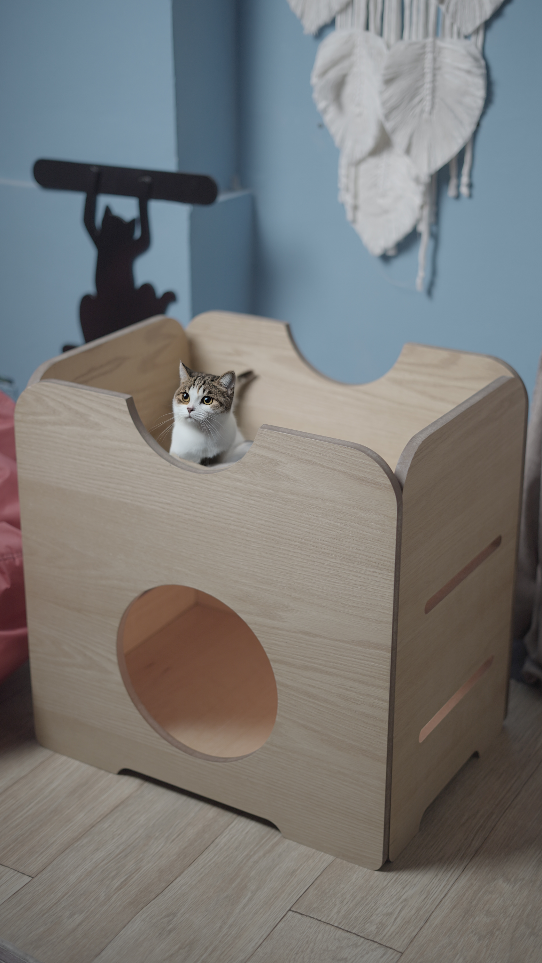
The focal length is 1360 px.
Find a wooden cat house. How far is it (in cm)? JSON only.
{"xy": [275, 574], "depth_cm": 181.9}
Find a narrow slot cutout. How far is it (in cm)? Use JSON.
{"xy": [454, 700], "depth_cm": 200.6}
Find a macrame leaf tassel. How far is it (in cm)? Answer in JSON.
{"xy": [432, 98], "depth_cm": 240.8}
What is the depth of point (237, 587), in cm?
186.1
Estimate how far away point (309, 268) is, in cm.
273.2
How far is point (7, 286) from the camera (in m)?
3.01
